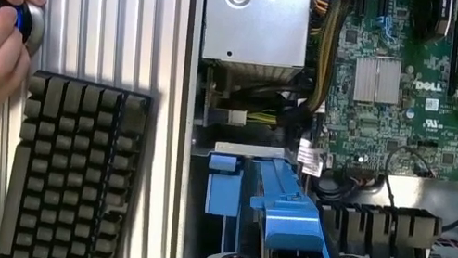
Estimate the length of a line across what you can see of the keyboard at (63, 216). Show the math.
Actual span ≈ 12.1 cm
Endpoints: (4, 204), (120, 228)
Span in pixels = sqrt((120 - 4)^2 + (228 - 204)^2) = 118 px
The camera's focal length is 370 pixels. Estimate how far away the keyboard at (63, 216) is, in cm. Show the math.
Distance from the camera = focal length * actual span / span in pixels = 370 * 12.1 / 118 = 37.9 cm
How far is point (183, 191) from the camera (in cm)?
22.1
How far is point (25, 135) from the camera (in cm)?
36.5
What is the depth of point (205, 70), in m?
0.246
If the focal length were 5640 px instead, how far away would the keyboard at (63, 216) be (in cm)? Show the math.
Distance from the camera = focal length * actual span / span in pixels = 5640 * 12.1 / 118 = 578.3 cm
